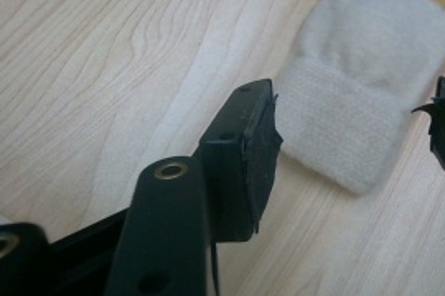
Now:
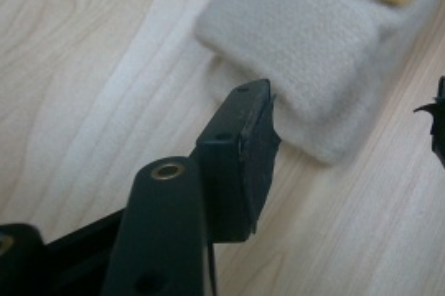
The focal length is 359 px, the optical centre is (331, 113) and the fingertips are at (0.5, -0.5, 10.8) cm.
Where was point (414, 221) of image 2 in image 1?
[437, 246]
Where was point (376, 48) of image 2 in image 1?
[396, 84]
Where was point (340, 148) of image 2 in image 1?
[370, 181]
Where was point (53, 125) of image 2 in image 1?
[116, 160]
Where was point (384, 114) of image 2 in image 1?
[407, 148]
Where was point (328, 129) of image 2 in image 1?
[359, 162]
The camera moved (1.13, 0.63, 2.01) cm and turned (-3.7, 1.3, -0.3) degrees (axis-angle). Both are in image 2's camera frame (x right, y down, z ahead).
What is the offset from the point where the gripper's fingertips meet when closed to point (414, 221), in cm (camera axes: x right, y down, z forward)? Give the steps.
In image 1: (437, 246)
Lens distortion: small, but the point shifts too little to triangulate reliably
Estimated depth ≈ 17.8 cm
Right of the camera = (x - centre x) · depth / focal length = (414 - 331) · 17.8 / 359 = 4.1 cm
Down from the camera = (y - centre y) · depth / focal length = (221 - 113) · 17.8 / 359 = 5.4 cm
Offset = (right, down, depth) - fingertips = (4.1, 5.4, 17.8) - (0.5, -0.5, 10.8) = (3.6, 5.9, 7.0) cm
Between the fingers? no
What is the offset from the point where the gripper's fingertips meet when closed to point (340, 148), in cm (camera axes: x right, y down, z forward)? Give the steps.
In image 1: (370, 181)
Lens distortion: small
With the camera's turn undone = (370, 181) rotated by (3.7, -1.3, 0.3) degrees = (361, 157)
Disparity in x = 361 - 340 = 21 px
Pixels from centre = 361 - 331 = 30 px
Depth = (focal length · move right - pixels from centre · move ahead) / disparity = (359 · 1.13 - 30 · 2.01) / 21 = (405.67 - 60.3) / 21 = 345.37 / 21 = 16.4 cm
Right of the camera = (x - centre x) · depth / focal length = (340 - 331) · 16.4 / 359 = 0.4 cm
Down from the camera = (y - centre y) · depth / focal length = (148 - 113) · 16.4 / 359 = 1.6 cm
Offset = (right, down, depth) - fingertips = (0.4, 1.6, 16.4) - (0.5, -0.5, 10.8) = (-0.1, 2.1, 5.6) cm
Between the fingers? no
